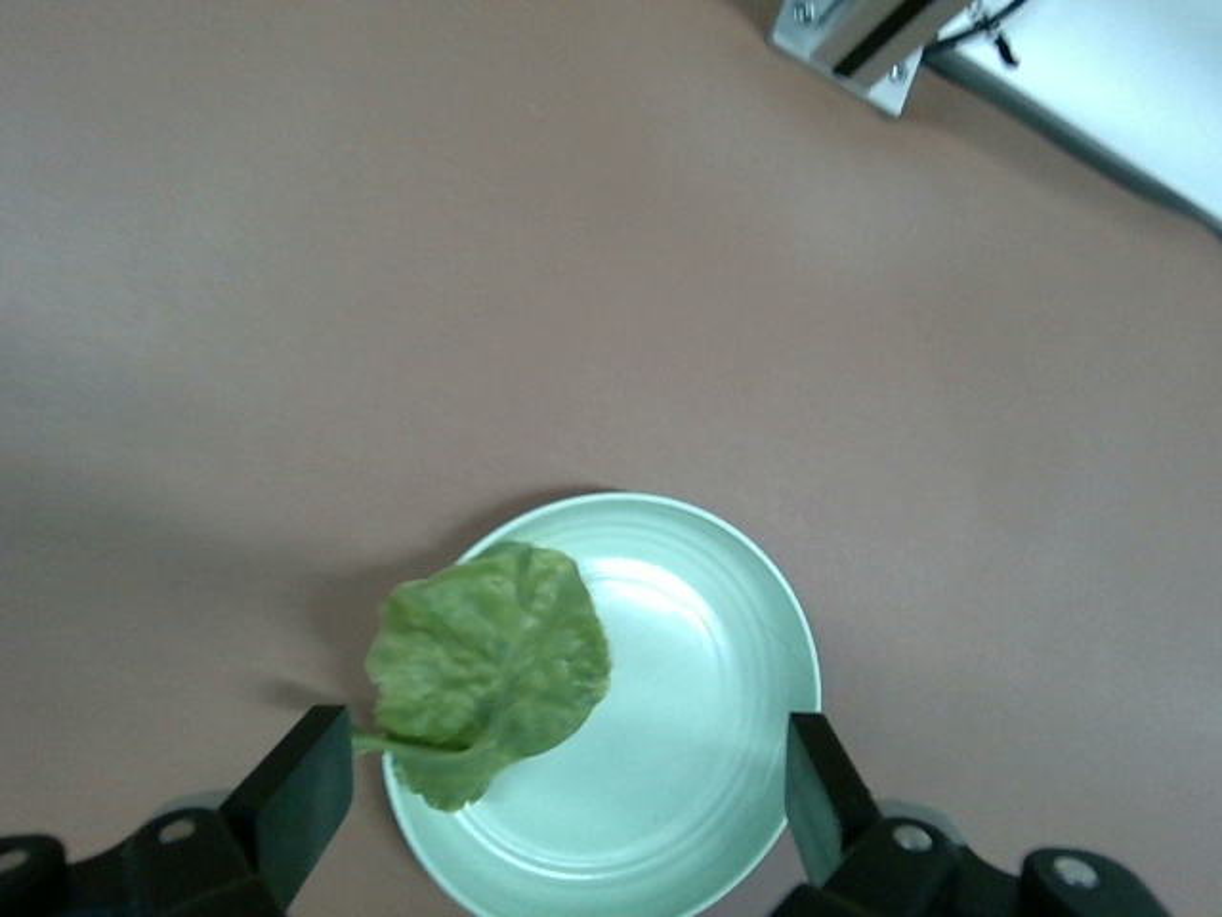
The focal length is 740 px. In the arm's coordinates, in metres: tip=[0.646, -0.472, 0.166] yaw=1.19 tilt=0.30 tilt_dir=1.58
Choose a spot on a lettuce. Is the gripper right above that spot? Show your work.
Lettuce: pixel (489, 660)
Spot straight below the gripper: (498, 630)
Gap right in the picture: about -0.003 m
Gap up in the picture: about -0.011 m
Picture right, in the arm's axes = (cos(yaw), sin(yaw)) = (cos(1.19), sin(1.19)) = (0.372, 0.928)
Picture up, in the arm's axes = (-sin(yaw), cos(yaw)) = (-0.928, 0.372)
Move = gap right * picture right + gap up * picture up = -0.003 * (0.372, 0.928) + (-0.011) * (-0.928, 0.372) = (0.009, -0.007) m
Goal = tip + move = (0.646, -0.472) + (0.009, -0.007) = (0.655, -0.479) m
Distance to move = sqrt(0.009^2 + (-0.007)^2) = 0.011 m
Lined up (within 0.02 m)? 0.011 < 0.02, so yes
